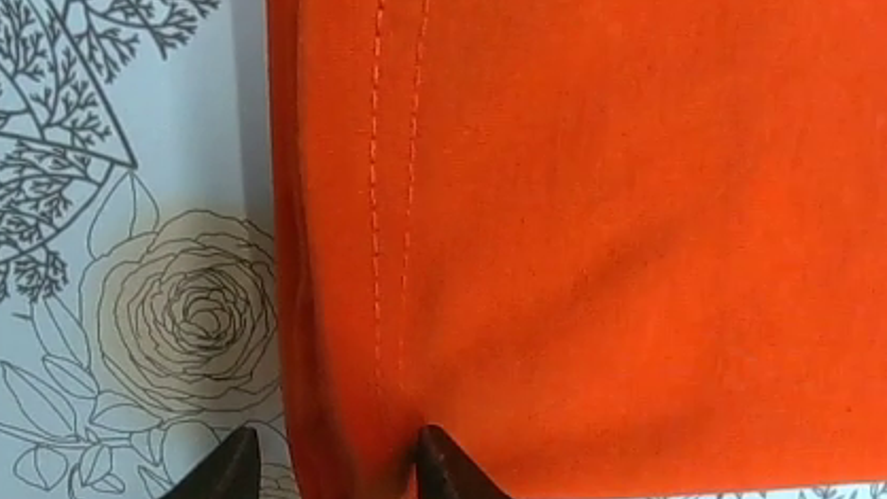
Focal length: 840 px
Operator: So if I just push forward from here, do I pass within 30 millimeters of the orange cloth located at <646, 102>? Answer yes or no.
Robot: no
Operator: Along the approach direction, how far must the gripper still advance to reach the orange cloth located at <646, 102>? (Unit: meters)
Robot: Still 0.030 meters.
